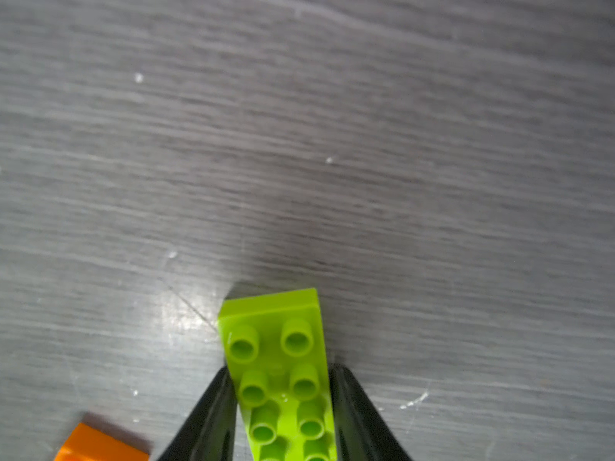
1. If I'm looking through this camera, how far away is the lime green oblong lego brick at x=273, y=315, in centimeters? No need to be exact.
The lime green oblong lego brick at x=273, y=315 is at a depth of 8 centimeters.
2. Could you estimate how far the surface at x=248, y=101 is from the camera, in centimeters? No need to be exact.
The estimated depth of the surface at x=248, y=101 from the camera is 7 centimeters.
3. Taking 4.1 centimeters as the threshold, is the surface at x=128, y=299 beyond it from the camera? Reply YES or NO.
YES.
4. how far between the surface at x=563, y=289 and the surface at x=248, y=101
Use centimeters. No need to be exact.
The segment joining the surface at x=563, y=289 and the surface at x=248, y=101 has a length of 11 centimeters.
5. What's the camera's distance to the surface at x=563, y=289, in centimeters? No need to be exact.
The camera is separated from the surface at x=563, y=289 by 9 centimeters.
6. what is distance between the lime green oblong lego brick at x=273, y=315 and the surface at x=128, y=299
Use centimeters. No need to be exact.
The segment joining the lime green oblong lego brick at x=273, y=315 and the surface at x=128, y=299 has a length of 5 centimeters.
7. How far does the surface at x=531, y=53 lie from the point of view of this shot, in centimeters? No need to be exact.
The camera sees the surface at x=531, y=53 at a depth of 7 centimeters.
